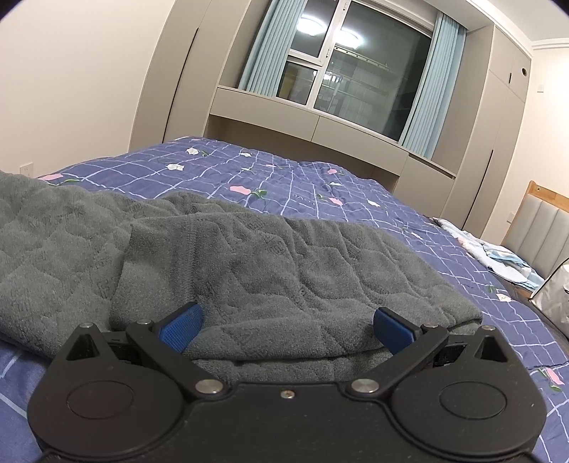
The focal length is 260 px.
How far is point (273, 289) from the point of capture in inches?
6.91

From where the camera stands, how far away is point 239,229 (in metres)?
0.19

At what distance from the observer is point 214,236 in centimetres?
17.8

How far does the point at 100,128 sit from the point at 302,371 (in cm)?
165.4

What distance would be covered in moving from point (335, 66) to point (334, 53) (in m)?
0.14

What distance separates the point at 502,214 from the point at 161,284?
2417 mm

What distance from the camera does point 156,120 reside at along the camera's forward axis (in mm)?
1483

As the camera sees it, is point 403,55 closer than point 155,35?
No

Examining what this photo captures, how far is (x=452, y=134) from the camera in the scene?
5.842ft

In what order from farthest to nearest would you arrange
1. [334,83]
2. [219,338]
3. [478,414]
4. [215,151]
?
[334,83], [215,151], [219,338], [478,414]

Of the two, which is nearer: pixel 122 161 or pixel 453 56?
pixel 122 161

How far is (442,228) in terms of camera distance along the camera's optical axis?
3.629 ft

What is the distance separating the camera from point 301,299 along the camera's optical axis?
175mm

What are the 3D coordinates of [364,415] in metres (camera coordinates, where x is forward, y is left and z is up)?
(0.045, -0.016, -0.035)

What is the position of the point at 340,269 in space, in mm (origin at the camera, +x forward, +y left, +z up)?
(208, -41, -19)

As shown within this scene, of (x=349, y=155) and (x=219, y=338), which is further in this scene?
(x=349, y=155)

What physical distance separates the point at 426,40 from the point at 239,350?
3.02 m

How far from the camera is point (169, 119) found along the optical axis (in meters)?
1.49

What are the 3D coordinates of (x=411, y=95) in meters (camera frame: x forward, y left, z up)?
(2.100, -1.190, 1.453)

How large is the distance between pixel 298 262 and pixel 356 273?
5.0 cm

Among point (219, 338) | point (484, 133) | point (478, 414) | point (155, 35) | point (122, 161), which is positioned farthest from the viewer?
point (484, 133)

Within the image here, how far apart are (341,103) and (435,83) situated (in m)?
0.91

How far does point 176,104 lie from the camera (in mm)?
1449
